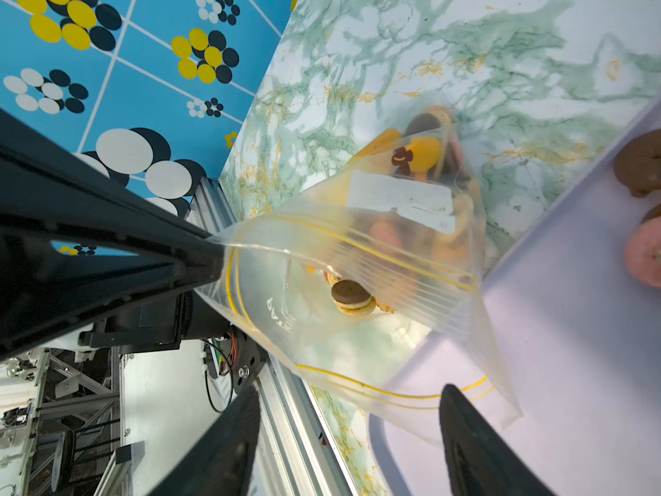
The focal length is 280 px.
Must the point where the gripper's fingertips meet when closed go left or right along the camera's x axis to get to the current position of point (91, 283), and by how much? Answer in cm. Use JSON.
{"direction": "left", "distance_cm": 8.8}

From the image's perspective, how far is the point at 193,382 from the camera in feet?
1.506

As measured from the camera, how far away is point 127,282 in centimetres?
10.1

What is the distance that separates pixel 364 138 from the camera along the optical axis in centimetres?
27.3

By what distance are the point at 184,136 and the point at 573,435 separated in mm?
625

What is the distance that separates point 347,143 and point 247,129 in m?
0.249

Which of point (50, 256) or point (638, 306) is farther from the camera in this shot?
point (638, 306)

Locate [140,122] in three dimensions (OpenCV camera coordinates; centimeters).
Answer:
(-32.3, -20.1, 48.0)

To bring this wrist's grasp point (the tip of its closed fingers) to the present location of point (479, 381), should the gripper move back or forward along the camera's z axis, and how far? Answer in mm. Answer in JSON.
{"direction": "forward", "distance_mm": 76}

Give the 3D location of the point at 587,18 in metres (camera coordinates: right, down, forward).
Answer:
(0.161, -0.134, 0.164)

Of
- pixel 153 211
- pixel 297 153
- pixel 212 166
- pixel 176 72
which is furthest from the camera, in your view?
pixel 212 166

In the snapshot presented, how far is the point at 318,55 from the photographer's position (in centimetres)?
35.9

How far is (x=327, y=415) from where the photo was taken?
25.2cm

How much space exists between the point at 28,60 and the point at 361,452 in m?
0.600

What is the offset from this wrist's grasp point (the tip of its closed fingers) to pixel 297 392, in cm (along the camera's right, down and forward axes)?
(-3.8, 8.9, 19.4)

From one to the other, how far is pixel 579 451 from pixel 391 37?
1.090ft

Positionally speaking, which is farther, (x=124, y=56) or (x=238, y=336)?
(x=124, y=56)

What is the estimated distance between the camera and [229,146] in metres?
0.572

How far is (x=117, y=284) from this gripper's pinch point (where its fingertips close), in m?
0.087

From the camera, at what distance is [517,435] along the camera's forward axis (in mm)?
156

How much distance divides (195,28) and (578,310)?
0.580 meters

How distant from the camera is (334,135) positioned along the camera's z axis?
0.306 meters

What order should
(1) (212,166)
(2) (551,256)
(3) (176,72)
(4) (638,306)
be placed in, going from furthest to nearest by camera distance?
(1) (212,166) > (3) (176,72) > (2) (551,256) > (4) (638,306)

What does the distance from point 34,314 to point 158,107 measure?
500 millimetres

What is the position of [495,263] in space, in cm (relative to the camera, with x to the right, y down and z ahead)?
(10.8, 0.9, 17.7)

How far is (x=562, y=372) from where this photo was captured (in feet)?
0.483

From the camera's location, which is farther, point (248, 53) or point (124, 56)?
point (248, 53)
